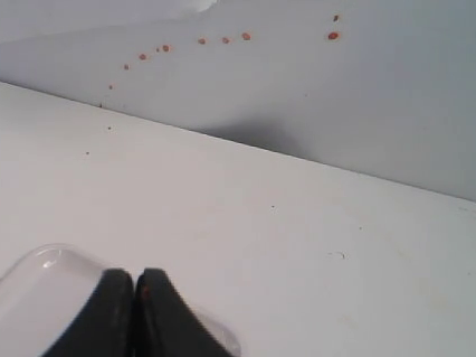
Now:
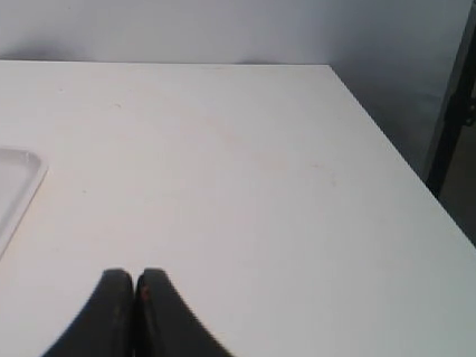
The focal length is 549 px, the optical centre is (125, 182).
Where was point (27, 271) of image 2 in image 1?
out of view
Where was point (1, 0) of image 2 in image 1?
[228, 79]
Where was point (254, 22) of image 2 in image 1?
out of view
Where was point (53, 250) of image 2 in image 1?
out of view
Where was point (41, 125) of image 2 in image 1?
[246, 270]
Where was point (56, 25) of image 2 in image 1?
[284, 115]
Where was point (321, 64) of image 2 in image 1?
out of view
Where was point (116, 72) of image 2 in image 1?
[344, 189]
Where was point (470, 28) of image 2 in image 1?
out of view
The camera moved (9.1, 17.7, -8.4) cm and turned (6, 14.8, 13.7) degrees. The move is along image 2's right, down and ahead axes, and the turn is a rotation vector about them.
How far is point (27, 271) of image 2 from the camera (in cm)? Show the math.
Match in image 1: out of view, so can't triangulate
Depth: about 39.4 cm
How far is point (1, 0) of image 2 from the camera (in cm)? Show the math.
Match in image 1: (228, 79)
Lens distortion: small
Without the rotation = (228, 79) rotated by (-6, -14.8, -13.7) degrees = (66, 134)
Parallax in y = 134 - 0 = 134 px
Pixels from centre = 134 - 182 = -48 px
Depth = (focal length * move down - pixels from centre * move ahead) / parallax = (549 * 17.7 - (-48) * (-8.4)) / 134 = (9717.3 - 403.2) / 134 = 9314.1 / 134 = 69.5 cm
